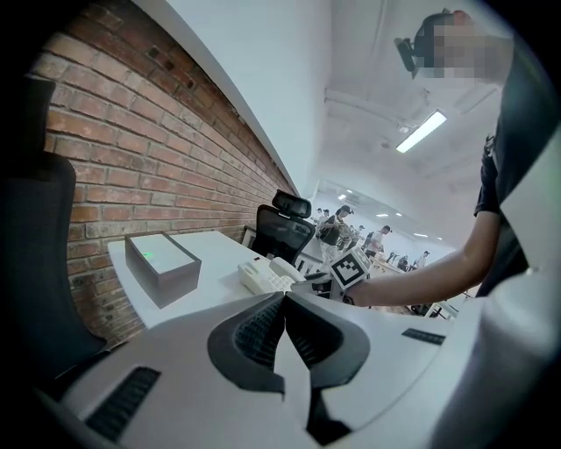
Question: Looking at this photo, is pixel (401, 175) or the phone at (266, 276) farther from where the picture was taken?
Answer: Pixel (401, 175).

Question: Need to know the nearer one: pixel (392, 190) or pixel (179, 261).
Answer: Pixel (179, 261).

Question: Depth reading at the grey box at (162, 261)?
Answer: 23.8 centimeters.

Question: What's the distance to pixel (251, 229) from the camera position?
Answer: 128.7 centimeters.

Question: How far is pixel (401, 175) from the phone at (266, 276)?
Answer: 388.4 centimeters.

